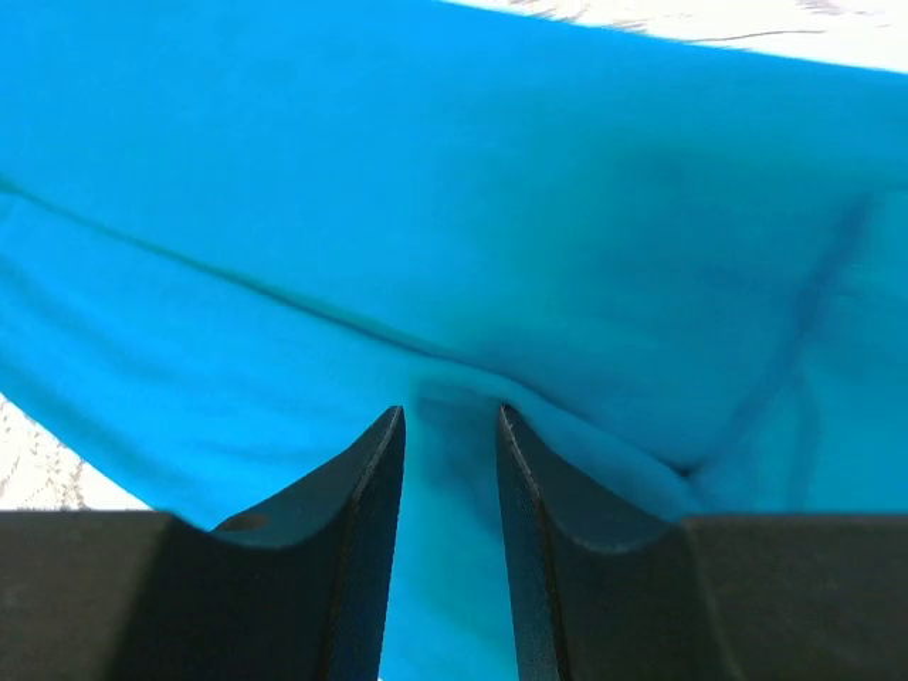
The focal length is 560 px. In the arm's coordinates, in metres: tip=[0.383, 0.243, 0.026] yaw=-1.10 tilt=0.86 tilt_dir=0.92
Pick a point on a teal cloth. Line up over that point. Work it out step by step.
Teal cloth: at (288, 219)
Going straight down, the gripper lands at: (455, 415)
Error right in the picture ≈ -0.059 m
Error up in the picture ≈ 0.056 m
Picture right, in the arm's axes = (cos(yaw), sin(yaw)) = (cos(-1.10), sin(-1.10)) = (0.454, -0.891)
Picture up, in the arm's axes = (-sin(yaw), cos(yaw)) = (0.891, 0.454)
Move = error right × picture right + error up × picture up = -0.059 × (0.454, -0.891) + 0.056 × (0.891, 0.454) = (0.023, 0.078) m
Goal = tip + move = (0.383, 0.243) + (0.023, 0.078) = (0.406, 0.321) m
Length of the move = √(0.023² + 0.078²) = 0.081 m
Already lined up (within 0.02 m)? 0.081 ≥ 0.02, so no
